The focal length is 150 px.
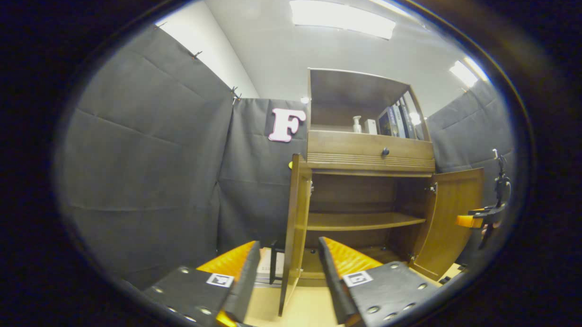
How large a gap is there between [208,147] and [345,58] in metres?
2.492

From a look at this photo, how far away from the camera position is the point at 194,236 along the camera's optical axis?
0.680 meters

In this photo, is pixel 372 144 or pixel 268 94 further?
pixel 268 94

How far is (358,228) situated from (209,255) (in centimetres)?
95.8

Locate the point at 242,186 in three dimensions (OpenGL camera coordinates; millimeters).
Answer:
(-371, -201, -1088)

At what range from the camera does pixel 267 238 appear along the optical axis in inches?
39.63

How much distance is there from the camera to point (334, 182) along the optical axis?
868 millimetres

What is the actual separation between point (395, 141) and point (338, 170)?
30.2 cm

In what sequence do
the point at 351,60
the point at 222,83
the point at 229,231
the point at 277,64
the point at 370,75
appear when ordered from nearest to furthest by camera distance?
the point at 370,75 < the point at 229,231 < the point at 222,83 < the point at 351,60 < the point at 277,64

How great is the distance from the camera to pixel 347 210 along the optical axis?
82.8 cm

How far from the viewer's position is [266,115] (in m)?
1.290

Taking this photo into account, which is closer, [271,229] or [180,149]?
[180,149]

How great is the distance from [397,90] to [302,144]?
0.879 meters

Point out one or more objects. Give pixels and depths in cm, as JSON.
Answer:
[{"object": "wooden shoe cabinet", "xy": [367, 158], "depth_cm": 52.8}, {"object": "small bottle", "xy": [357, 124], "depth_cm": 80.7}]

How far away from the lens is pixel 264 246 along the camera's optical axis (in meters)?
0.985

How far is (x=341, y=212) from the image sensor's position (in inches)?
32.26

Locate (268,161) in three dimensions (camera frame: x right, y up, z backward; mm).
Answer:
(-172, 15, -1172)

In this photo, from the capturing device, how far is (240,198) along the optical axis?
3.487ft
